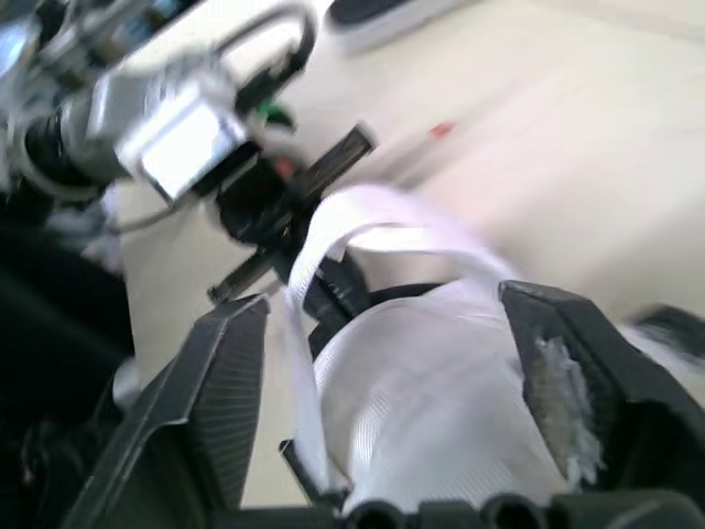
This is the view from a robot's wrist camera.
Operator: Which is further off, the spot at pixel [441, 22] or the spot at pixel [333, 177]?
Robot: spot at pixel [441, 22]
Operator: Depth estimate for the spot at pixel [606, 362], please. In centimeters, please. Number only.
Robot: 6.4
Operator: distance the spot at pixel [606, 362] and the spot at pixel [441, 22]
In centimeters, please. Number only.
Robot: 36.1
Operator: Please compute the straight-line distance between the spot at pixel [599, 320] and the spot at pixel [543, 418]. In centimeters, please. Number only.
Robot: 2.2
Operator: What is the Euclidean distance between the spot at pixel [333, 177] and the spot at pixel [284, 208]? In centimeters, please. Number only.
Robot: 2.8
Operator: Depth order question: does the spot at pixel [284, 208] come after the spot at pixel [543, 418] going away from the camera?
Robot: Yes
